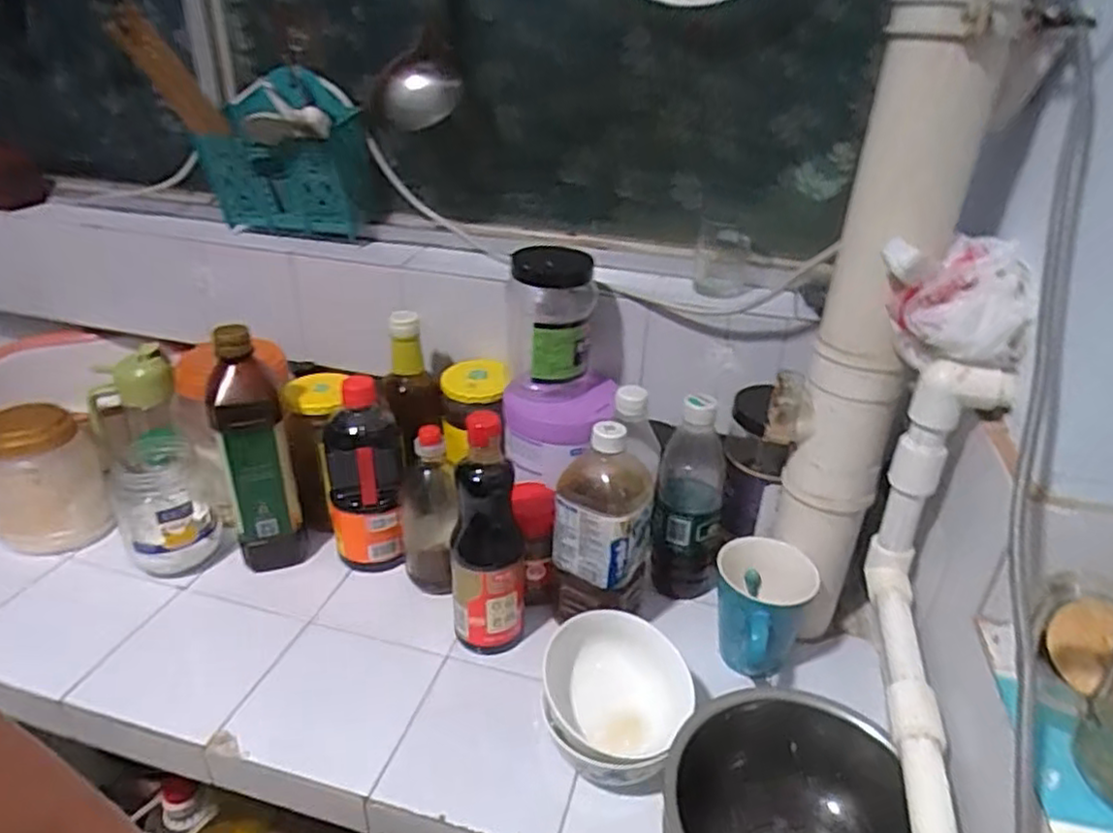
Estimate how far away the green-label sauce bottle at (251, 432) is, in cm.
72.7
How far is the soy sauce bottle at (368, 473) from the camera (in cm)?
75.0
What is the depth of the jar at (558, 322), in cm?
73.7
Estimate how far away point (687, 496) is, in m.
0.69
